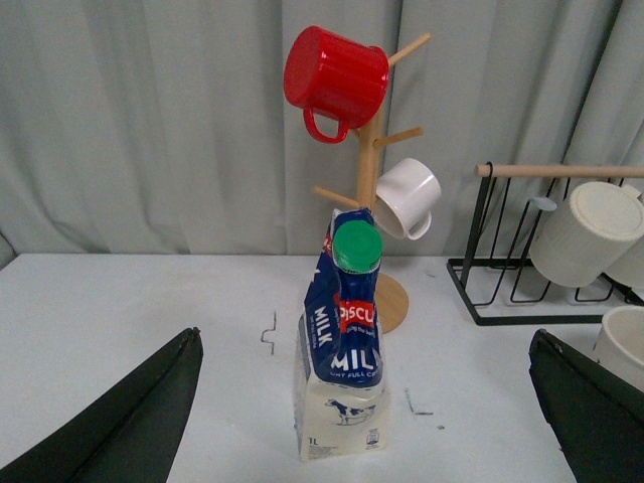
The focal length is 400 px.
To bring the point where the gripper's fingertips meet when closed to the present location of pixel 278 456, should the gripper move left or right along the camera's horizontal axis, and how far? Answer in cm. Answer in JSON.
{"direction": "left", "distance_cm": 4.6}

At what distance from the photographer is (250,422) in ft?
1.21

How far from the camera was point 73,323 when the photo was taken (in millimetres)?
479

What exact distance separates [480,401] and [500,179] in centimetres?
27.2

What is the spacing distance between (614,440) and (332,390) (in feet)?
0.71

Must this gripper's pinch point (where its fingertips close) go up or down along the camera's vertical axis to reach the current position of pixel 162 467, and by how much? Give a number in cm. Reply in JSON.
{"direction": "down", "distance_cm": 2.4}

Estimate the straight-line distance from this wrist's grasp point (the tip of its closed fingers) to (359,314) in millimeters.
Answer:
155

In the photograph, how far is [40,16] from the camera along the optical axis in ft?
1.31

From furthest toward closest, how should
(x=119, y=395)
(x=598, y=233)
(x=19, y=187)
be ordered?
1. (x=19, y=187)
2. (x=598, y=233)
3. (x=119, y=395)

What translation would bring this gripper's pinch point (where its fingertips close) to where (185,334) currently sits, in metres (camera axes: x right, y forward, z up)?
(-0.041, -0.008, 0.001)

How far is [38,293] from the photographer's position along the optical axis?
1.733 ft

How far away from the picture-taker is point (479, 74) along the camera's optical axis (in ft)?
1.47

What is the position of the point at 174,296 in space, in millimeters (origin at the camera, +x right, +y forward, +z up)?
(-194, 527, -64)

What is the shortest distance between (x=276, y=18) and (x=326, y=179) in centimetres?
18.8

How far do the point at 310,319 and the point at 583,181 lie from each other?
1.263ft

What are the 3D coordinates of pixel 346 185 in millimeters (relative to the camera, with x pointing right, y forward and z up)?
(32, 520, 80)

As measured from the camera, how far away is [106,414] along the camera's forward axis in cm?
7.0

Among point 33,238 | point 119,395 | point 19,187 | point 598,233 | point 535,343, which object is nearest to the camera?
point 119,395

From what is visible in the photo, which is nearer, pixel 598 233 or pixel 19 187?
pixel 598 233

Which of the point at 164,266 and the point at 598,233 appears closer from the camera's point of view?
the point at 598,233

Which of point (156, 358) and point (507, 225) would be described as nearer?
point (156, 358)

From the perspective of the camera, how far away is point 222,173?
509 millimetres

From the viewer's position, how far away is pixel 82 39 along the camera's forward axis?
0.41 metres

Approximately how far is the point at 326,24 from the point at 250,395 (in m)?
0.39

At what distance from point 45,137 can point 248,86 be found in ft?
0.85

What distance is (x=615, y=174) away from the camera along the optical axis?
452 millimetres

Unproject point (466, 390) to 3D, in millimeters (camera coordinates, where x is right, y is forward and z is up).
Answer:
(146, 403, -144)
